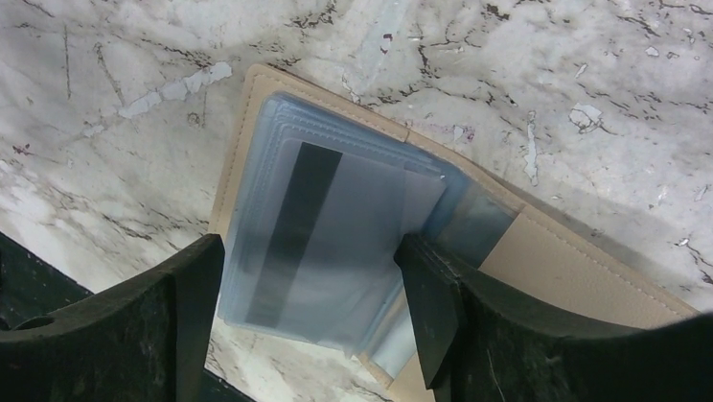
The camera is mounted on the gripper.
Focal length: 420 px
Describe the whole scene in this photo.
A tan wallet or card holder with clear plastic sleeves lies open on a white and grey marble-patterned surface. A pale card with a dark stripe shows through the plastic. Two black gripper fingers reach in from the bottom of the view.

Planning a pinch grasp on the object at (292, 222): how wide is it?
roughly 12 mm

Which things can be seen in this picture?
A tan wallet with clear plastic sleeves, a card with a dark stripe, a marble-patterned surface and two black gripper fingers.

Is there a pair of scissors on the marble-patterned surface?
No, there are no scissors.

